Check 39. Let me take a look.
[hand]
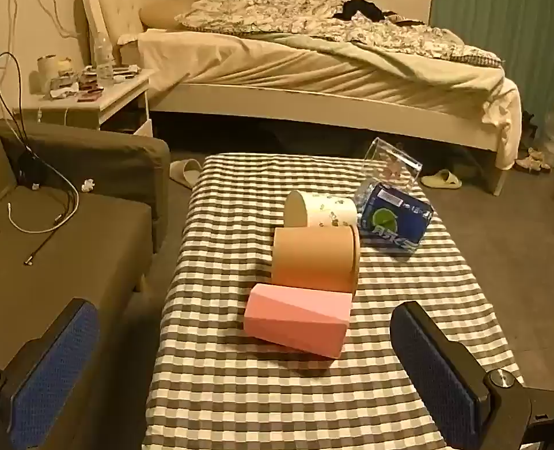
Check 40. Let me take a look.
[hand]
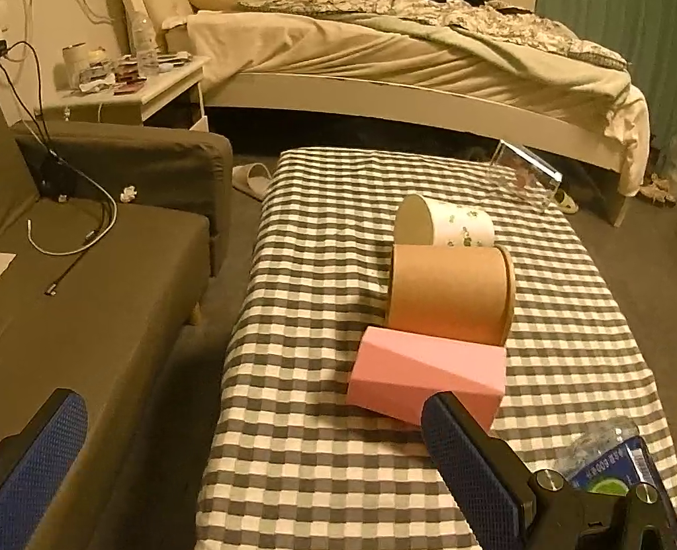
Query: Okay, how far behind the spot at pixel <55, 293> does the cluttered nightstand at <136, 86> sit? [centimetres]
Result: 35.4 centimetres
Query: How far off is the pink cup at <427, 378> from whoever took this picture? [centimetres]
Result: 23.6 centimetres
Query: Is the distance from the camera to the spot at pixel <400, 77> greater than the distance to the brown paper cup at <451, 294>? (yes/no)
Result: yes
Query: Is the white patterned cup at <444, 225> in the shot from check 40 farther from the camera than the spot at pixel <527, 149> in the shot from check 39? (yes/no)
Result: no
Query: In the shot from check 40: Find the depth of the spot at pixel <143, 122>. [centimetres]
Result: 92.7 centimetres
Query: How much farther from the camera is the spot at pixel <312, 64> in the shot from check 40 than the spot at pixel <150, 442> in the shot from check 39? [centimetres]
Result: 105.4 centimetres
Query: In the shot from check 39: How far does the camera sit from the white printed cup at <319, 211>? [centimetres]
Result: 43.5 centimetres
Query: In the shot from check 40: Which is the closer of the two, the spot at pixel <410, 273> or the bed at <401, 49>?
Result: the spot at pixel <410, 273>
